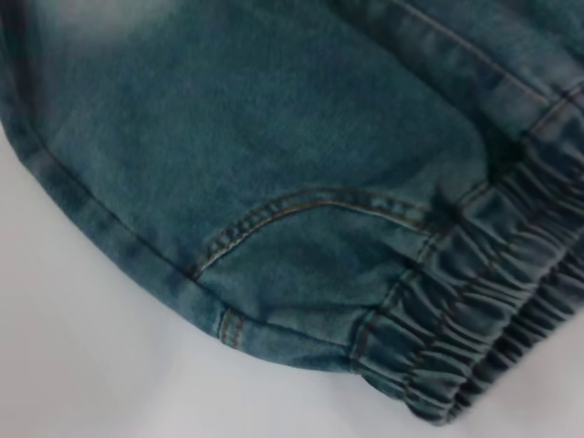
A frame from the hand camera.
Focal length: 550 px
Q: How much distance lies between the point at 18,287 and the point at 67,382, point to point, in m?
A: Somewhere around 0.056 m.
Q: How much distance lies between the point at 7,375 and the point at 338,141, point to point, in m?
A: Somewhere around 0.188 m.
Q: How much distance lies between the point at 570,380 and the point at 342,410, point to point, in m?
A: Somewhere around 0.088 m.
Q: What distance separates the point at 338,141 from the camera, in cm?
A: I'd say 25.0 cm.
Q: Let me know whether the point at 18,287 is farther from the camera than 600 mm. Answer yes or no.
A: No.
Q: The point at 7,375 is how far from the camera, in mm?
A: Close to 260 mm.
